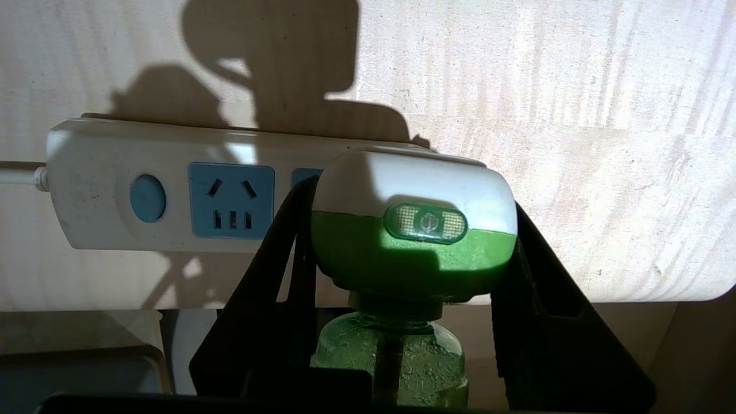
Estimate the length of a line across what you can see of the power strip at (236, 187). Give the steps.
True size ≈ 5.6 cm
Endpoints: (234, 252), (238, 130)
Size in the image = √((238 − 234)² + (252 − 130)²) = 122 px
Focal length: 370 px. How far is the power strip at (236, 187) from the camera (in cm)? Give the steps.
Depth = focal length × true size / size in the image = 370 × 5.6 / 122 = 17.0 cm
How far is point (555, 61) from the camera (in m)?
0.189
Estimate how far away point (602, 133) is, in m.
0.207
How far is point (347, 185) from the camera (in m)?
0.086
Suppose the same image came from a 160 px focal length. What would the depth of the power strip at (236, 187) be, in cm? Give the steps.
Depth = focal length × true size / size in the image = 160 × 5.6 / 122 = 7.3 cm
